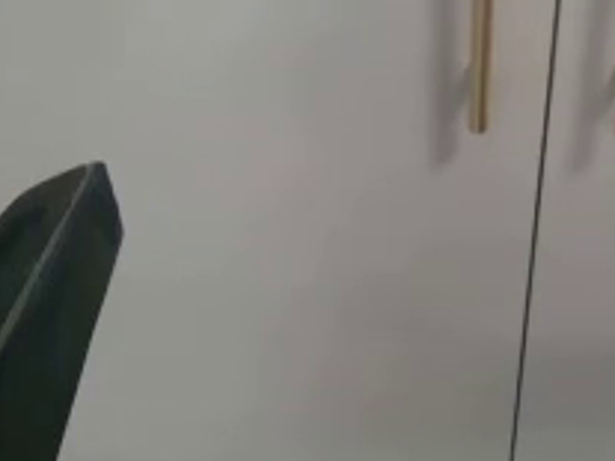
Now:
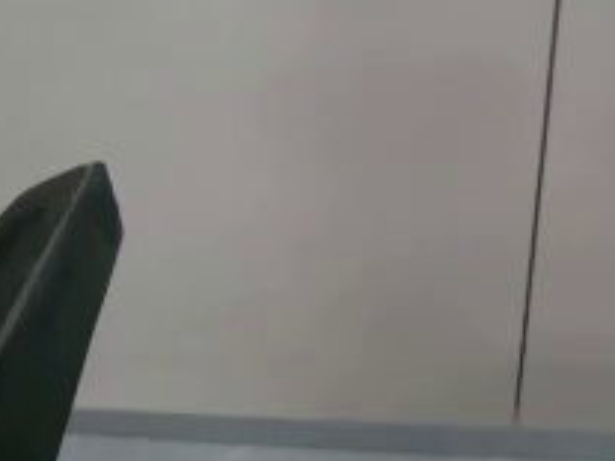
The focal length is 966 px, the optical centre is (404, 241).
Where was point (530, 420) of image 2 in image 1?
out of view
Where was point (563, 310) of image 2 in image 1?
[545, 436]
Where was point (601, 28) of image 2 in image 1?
[573, 228]
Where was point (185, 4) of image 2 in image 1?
[218, 207]
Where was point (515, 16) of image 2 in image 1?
[500, 219]
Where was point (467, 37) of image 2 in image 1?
[460, 234]
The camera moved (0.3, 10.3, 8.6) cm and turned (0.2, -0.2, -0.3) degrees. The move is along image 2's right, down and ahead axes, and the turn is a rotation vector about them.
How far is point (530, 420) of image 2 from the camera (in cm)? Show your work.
Match in image 1: out of view, so can't triangulate
Depth ≈ 72.0 cm
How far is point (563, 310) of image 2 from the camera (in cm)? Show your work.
Match in image 1: (545, 436)
Lens distortion: small
Corrected for the turn = (545, 436) rotated by (-0.2, 0.2, 0.3) degrees = (548, 440)
Disparity in y = 440 - 310 = 130 px
Pixels from centre = 440 - 241 = 199 px
Depth = (focal length × move down - pixels from centre × move ahead) / disparity = (966 × 10.3 - 199 × 8.6) / 130 = (9949.8 - 1711.4) / 130 = 8238.4 / 130 = 63.4 cm
